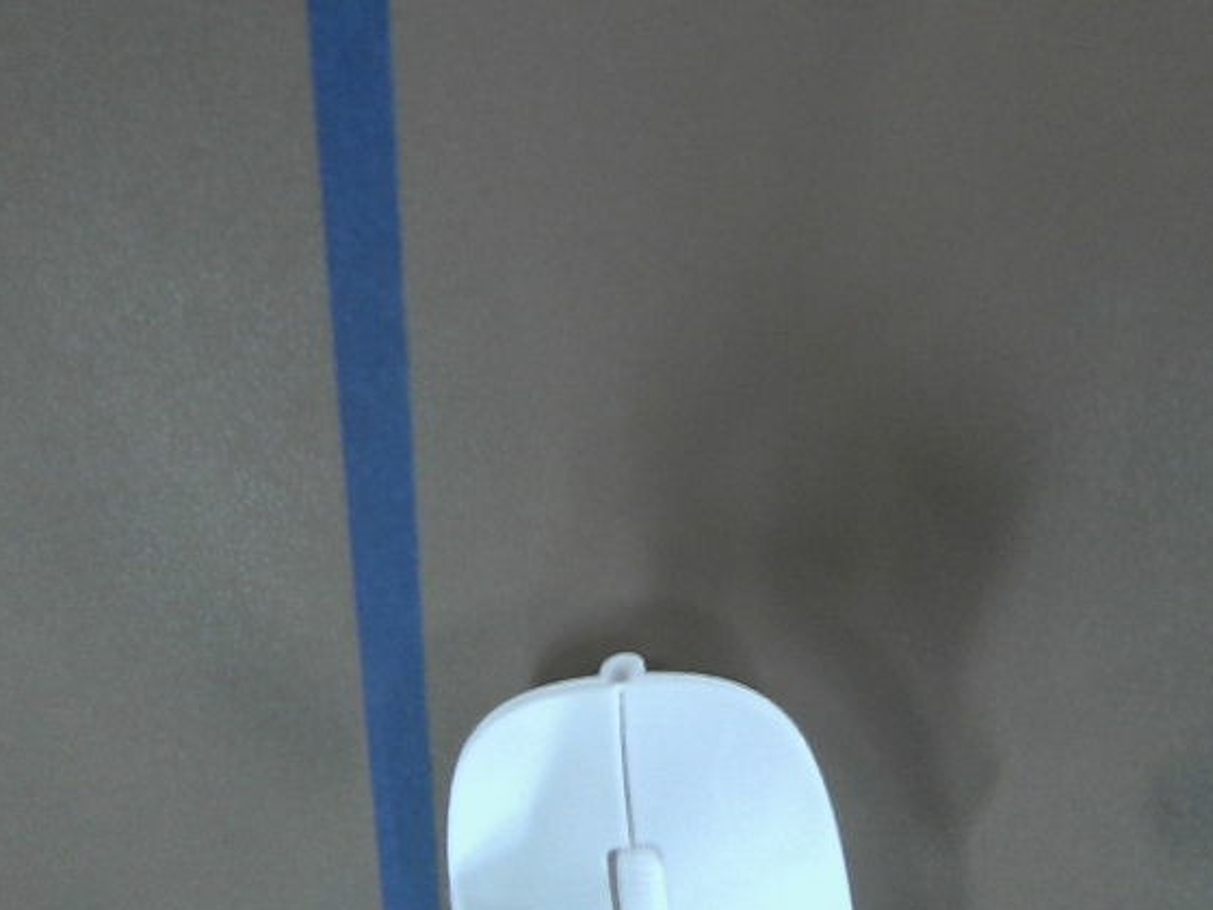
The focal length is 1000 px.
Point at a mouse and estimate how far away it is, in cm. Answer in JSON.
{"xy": [629, 789], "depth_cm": 13.6}
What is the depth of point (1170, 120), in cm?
11.8
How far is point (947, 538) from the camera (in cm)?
14.2
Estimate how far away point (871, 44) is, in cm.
11.8
